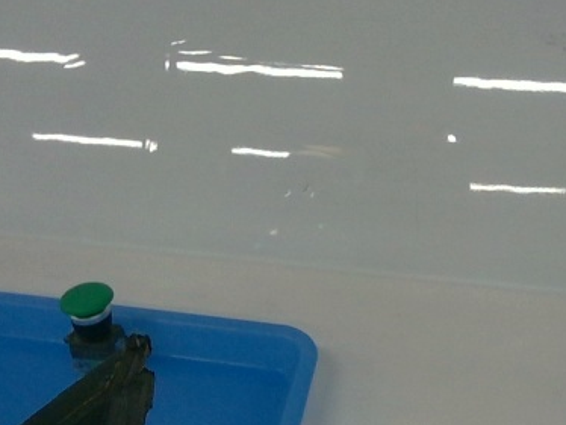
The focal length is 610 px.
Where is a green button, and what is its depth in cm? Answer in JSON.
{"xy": [85, 300], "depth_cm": 44.6}
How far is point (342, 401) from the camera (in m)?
0.464
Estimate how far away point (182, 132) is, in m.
0.637
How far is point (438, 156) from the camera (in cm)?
60.5
